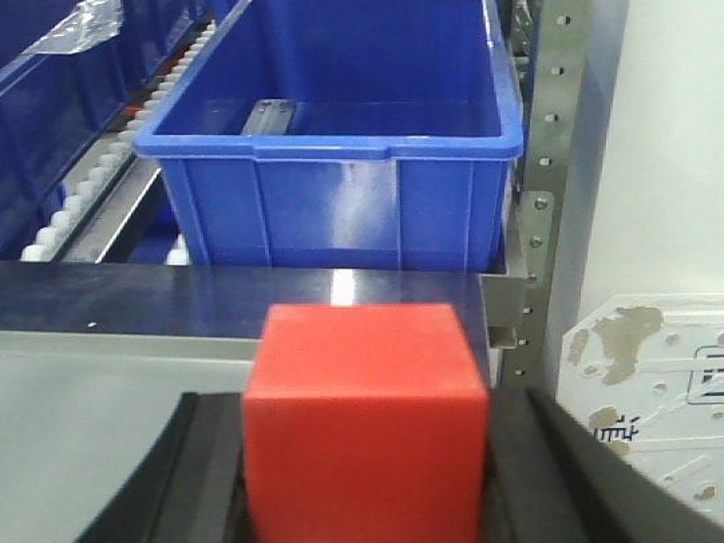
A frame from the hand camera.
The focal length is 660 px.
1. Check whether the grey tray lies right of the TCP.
No.
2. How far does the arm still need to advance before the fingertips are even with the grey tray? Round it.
30 centimetres.
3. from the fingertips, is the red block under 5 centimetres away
Yes.
